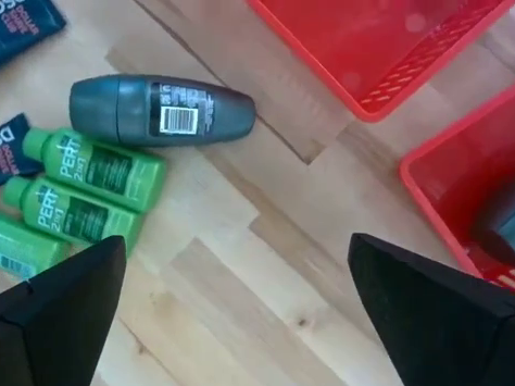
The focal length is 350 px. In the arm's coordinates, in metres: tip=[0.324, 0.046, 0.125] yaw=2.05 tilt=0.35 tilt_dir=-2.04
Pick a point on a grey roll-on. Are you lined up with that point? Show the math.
Grey roll-on: pixel (161, 109)
Going straight down, the gripper lands at: (269, 208)
Error right in the image ≈ -0.062 m
Error up in the image ≈ 0.060 m
Image right, in the arm's axes = (cos(yaw), sin(yaw)) = (cos(2.05), sin(2.05)) = (-0.461, 0.887)
Image up, in the arm's axes = (-sin(yaw), cos(yaw)) = (-0.887, -0.461)
Move = error right × image right + error up × image up = -0.062 × (-0.461, 0.887) + 0.060 × (-0.887, -0.461) = (-0.025, -0.083) m
New position = tip + move = (0.324, 0.046) + (-0.025, -0.083) = (0.299, -0.037) m
Distance to move = √((-0.025)² + (-0.083)²) = 0.087 m
Lined up (within 0.02 m)? 0.087 ≥ 0.02, so no
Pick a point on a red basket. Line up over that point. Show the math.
Red basket: pixel (475, 207)
Going straight down, the gripper lands at: (269, 208)
Error right in the image ≈ 0.128 m
Error up in the image ≈ 0.002 m
Image right, in the arm's axes = (cos(yaw), sin(yaw)) = (cos(2.05), sin(2.05)) = (-0.461, 0.887)
Image up, in the arm's axes = (-sin(yaw), cos(yaw)) = (-0.887, -0.461)
Move = error right × image right + error up × image up = 0.128 × (-0.461, 0.887) + 0.002 × (-0.887, -0.461) = (-0.061, 0.113) m
New position = tip + move = (0.324, 0.046) + (-0.061, 0.113) = (0.263, 0.159) m
Distance to move = √((-0.061)² + 0.113²) = 0.128 m
Lined up to begin with (within 0.02 m)? 0.128 ≥ 0.02, so no
